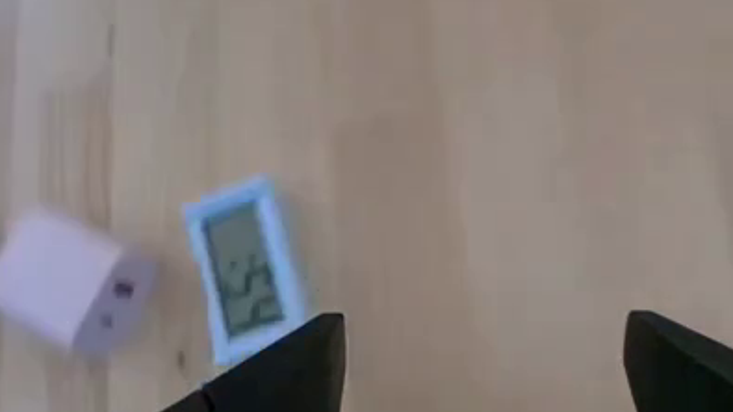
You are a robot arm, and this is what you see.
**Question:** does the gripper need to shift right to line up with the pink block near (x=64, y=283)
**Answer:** Nope.

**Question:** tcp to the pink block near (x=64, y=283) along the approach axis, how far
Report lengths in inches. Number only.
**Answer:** 3.8

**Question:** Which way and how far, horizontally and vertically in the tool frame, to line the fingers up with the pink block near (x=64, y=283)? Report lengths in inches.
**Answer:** left: 5.6, then down: 1.3

